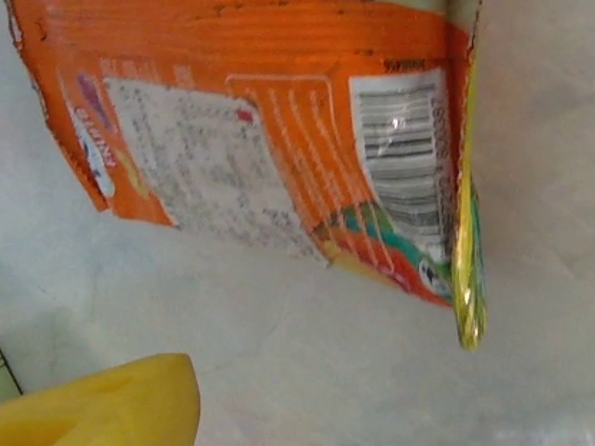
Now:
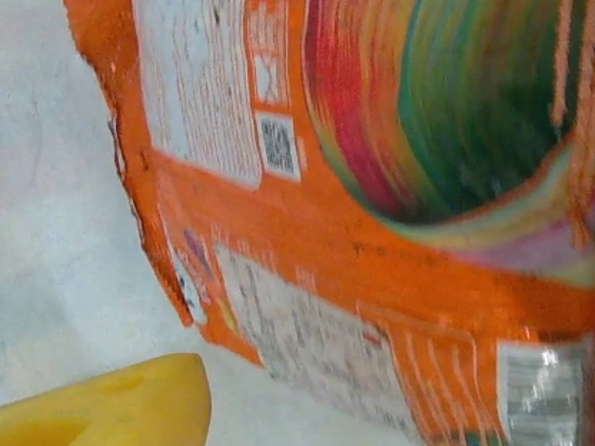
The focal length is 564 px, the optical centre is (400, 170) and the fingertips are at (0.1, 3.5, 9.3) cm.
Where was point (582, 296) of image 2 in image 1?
[422, 21]
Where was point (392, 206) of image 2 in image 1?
out of view
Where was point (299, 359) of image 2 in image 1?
[192, 181]
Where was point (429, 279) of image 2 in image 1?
[282, 23]
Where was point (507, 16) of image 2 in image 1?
out of view
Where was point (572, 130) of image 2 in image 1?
out of view
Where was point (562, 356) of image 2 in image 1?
[410, 86]
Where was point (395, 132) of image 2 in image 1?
out of view
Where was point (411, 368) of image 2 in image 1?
[281, 136]
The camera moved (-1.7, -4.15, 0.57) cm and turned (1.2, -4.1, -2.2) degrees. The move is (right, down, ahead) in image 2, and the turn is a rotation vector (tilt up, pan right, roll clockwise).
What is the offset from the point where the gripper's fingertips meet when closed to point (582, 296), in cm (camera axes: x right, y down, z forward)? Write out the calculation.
Same point in image 1: (422, 21)
Lens distortion: small
Corrected for the turn = (422, 21) rotated by (-1.2, 4.1, 2.2) degrees = (468, 34)
Parallax in y = 34 - 296 = -262 px
Pixels from centre = 34 - 170 = -136 px
Depth = (focal length * move down - pixels from centre * move ahead) / parallax = (564 * (-4.15) - (-136) * 0.57) / (-262) = (-2340.6 - (-77.52)) / (-262) = -2263.08 / (-262) = 8.6 cm
Right of the camera = (x - centre x) * depth / focal length = (582 - 400) * 8.6 / 564 = 2.8 cm
Down from the camera = (y - centre y) * depth / focal length = (296 - 170) * 8.6 / 564 = 1.9 cm
Offset = (right, down, depth) - fingertips = (2.8, 1.9, 8.6) - (0.1, 3.5, 9.3) = (2.7, -1.6, -0.7) cm
Is that point where the fingertips would close? maybe
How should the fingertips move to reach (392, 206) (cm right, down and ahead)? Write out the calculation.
Same point in image 1: out of view, so can't triangulate
Depth by eye ~ 9.2 cm
Right of the camera = (x - centre x) * depth / focal length = (392 - 400) * 9.2 / 564 = -0.1 cm
Down from the camera = (y - centre y) * depth / focal length = (206 - 170) * 9.2 / 564 = 0.6 cm
Offset = (right, down, depth) - fingertips = (-0.1, 0.6, 9.2) - (0.1, 3.5, 9.3) = (-0.2, -2.9, -0.1) cm
Is that point where the fingertips would close? no
